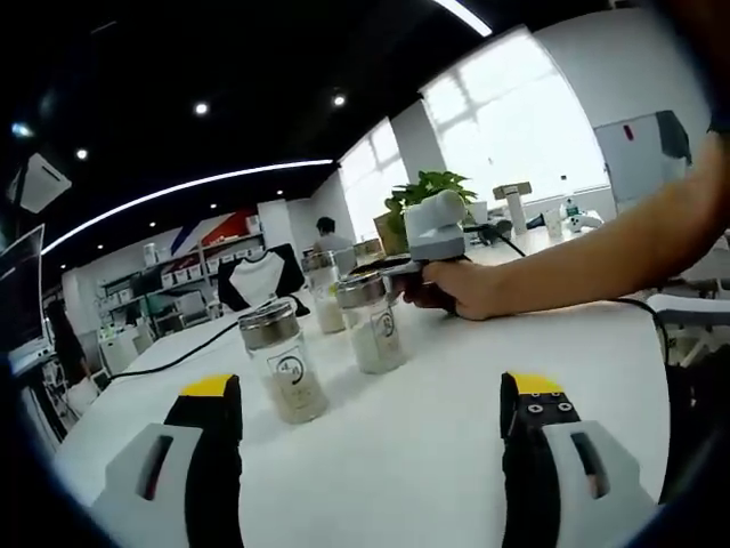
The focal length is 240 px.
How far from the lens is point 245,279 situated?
1115 millimetres

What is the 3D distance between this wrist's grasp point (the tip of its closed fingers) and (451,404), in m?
0.067

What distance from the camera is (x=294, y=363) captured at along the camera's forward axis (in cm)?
15.2

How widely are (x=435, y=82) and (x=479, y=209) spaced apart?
2.127 metres

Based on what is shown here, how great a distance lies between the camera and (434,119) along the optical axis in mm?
2436

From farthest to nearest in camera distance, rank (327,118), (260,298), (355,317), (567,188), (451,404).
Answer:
(327,118), (567,188), (260,298), (355,317), (451,404)

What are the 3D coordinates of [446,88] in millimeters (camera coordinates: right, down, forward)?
(869, -2165, 2111)

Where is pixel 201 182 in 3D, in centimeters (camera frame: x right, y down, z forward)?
(-266.3, -140.8, 283.6)

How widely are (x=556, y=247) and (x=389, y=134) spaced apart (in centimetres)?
353.3

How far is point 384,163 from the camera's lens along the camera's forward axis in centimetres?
338.1

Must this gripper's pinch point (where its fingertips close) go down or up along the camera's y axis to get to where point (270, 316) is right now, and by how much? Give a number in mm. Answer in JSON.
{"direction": "up", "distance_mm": 21}

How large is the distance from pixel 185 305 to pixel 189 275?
2.726 feet

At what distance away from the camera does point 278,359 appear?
0.478 ft

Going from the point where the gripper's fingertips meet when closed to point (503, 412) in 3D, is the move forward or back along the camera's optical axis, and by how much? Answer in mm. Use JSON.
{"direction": "back", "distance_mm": 49}

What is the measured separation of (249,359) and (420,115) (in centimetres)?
314.9

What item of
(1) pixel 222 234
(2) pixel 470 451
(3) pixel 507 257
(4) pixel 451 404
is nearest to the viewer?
(2) pixel 470 451

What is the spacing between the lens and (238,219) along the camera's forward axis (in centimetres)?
471.1

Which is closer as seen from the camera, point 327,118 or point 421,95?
point 421,95

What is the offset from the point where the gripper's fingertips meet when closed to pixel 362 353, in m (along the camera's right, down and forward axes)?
(-0.007, 0.022, 0.084)

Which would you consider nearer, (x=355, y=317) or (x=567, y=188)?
(x=355, y=317)

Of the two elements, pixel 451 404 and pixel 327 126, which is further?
pixel 327 126

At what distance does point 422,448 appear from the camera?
10.6cm

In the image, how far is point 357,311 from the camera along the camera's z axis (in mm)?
201

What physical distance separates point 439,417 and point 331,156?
4839 millimetres

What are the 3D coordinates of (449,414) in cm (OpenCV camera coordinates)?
(4.9, 9.0, 12.7)

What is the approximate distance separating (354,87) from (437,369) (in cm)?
339.3

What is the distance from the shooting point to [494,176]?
2.121 m
